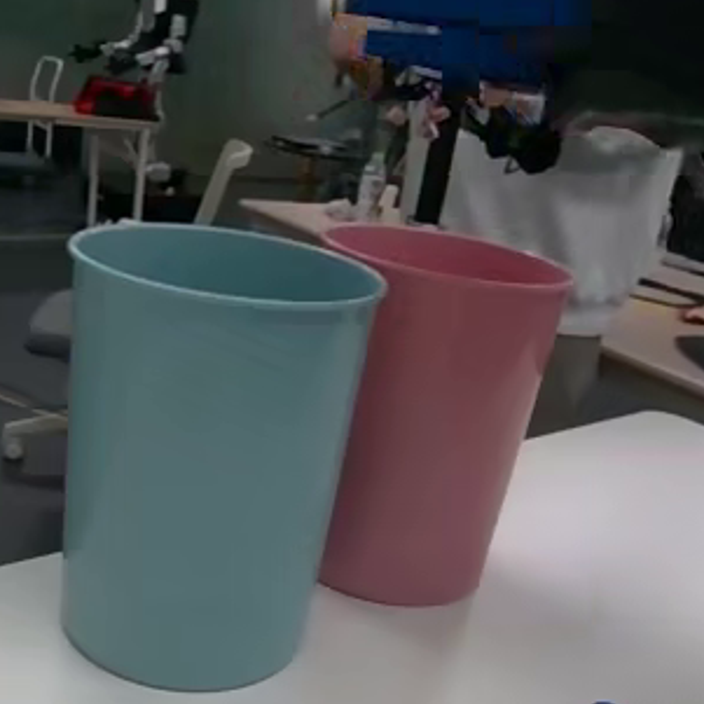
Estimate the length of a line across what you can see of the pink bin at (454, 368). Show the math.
Real size ≈ 23.0 cm
Edge pixels: (443, 605), (450, 236)
Size in the image = sqrt((450 - 443)^2 + (605 - 236)^2) = 369 px
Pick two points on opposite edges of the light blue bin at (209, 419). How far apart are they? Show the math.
Real size ≈ 23.9 cm
Edge pixels: (204, 688), (231, 233)
Size in the image = sqrt((231 - 204)^2 + (688 - 233)^2) = 456 px
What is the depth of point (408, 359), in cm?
48.1
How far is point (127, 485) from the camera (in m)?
0.40
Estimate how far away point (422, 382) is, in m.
0.48
